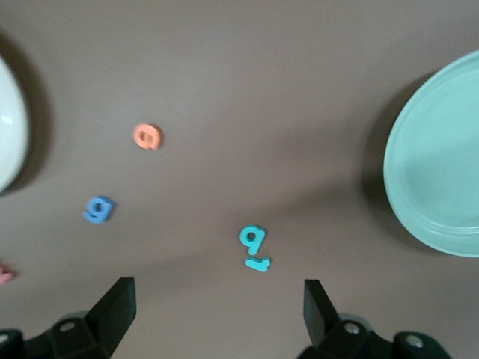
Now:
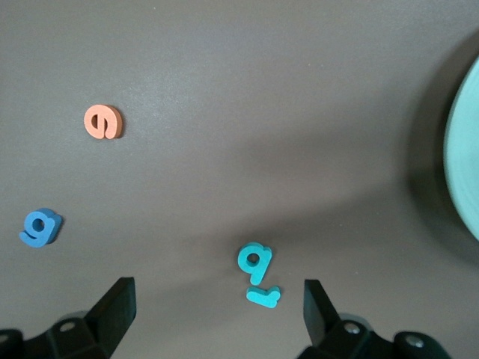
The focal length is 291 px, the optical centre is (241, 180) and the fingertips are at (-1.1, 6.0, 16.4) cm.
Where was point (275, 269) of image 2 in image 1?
[266, 244]
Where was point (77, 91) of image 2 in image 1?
[129, 113]
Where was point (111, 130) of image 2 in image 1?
[153, 142]
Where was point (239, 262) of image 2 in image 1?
[241, 238]
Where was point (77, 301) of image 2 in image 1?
[123, 264]
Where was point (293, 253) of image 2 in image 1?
[280, 233]
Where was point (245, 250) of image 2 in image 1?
[245, 230]
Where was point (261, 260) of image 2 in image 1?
[257, 237]
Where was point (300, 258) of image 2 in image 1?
[285, 237]
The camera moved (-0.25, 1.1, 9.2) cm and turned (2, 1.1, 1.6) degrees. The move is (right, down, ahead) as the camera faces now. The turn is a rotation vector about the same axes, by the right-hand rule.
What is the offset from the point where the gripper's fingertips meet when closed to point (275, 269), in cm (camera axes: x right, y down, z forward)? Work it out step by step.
In image 1: (266, 244)
Lens distortion: small
With the camera's turn undone = (266, 244) rotated by (-2, -1.1, -1.6) degrees = (262, 254)
Shift in y = 254 - 269 = -15 px
Pixels from centre = 254 - 180 = 74 px
Depth = (focal length * move down - pixels from centre * move ahead) / shift = (291 * 1.1 - 74 * 9.2) / (-15) = (320.1 - 680.8) / (-15) = -360.7 / (-15) = 24.0 cm
Right of the camera = (x - centre x) * depth / focal length = (275 - 241) * 24.0 / 291 = 2.8 cm
Down from the camera = (y - centre y) * depth / focal length = (269 - 180) * 24.0 / 291 = 7.3 cm
Offset = (right, down, depth) - fingertips = (2.8, 7.3, 24.0) - (-1.1, 6.0, 16.4) = (3.9, 1.3, 7.6) cm
Would the fingertips close on that exact spot? no
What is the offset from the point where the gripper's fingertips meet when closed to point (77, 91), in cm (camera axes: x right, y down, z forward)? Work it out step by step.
In image 1: (129, 113)
Lens distortion: small
With the camera's turn undone = (129, 113) rotated by (-2, -1.1, -1.6) degrees = (122, 126)
Shift in x = 122 - 77 = 45 px
Pixels from centre = 122 - 241 = -119 px
Depth = (focal length * move right - pixels from centre * move ahead) / shift = (291 * (-0.25) - (-119) * 9.2) / 45 = (-72.75 - (-1094.8)) / 45 = 1022.05 / 45 = 22.7 cm
Right of the camera ~ -13.0 cm
Down from the camera ~ -7.1 cm
Offset = (right, down, depth) - fingertips = (-13.0, -7.1, 22.7) - (-1.1, 6.0, 16.4) = (-11.9, -13.1, 6.3) cm
Would the fingertips close on that exact spot? no
